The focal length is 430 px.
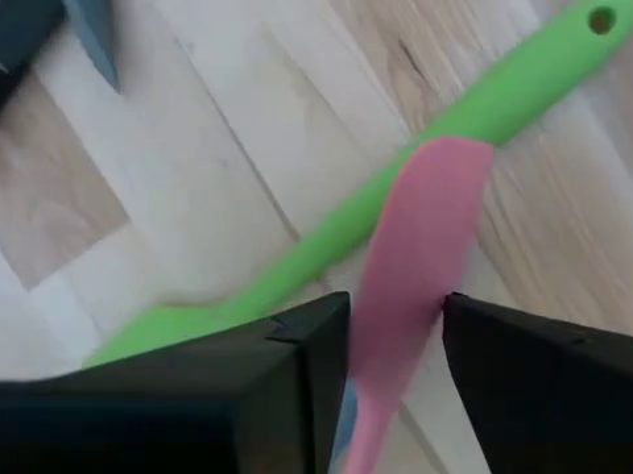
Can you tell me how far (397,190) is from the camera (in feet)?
0.36

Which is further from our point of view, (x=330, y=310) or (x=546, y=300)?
(x=546, y=300)

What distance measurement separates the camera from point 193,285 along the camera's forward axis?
0.14m

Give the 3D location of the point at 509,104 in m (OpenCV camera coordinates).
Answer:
(0.051, -0.035, 0.108)

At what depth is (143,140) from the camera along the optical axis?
0.14 meters

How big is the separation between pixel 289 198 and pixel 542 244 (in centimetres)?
7.5

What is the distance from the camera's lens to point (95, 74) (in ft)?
0.46

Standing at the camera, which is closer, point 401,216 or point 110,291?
point 401,216

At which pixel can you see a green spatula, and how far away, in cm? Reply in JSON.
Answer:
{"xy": [513, 91], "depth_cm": 10.7}

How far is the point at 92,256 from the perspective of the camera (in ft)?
0.49

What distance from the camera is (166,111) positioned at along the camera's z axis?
0.14 metres

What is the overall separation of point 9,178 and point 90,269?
1.56 inches

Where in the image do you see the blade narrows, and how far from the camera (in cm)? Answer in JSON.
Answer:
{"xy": [394, 316], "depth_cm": 11.3}

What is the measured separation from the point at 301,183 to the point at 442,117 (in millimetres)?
45

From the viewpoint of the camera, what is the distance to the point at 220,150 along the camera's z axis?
0.13m

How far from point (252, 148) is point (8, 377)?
0.12 metres

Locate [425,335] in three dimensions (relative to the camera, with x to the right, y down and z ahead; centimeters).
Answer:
(3.1, 2.8, 11.9)

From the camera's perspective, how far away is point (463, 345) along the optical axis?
9.2 centimetres

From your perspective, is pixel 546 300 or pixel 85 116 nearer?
pixel 546 300

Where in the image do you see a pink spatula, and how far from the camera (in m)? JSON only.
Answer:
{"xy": [416, 225], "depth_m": 0.111}
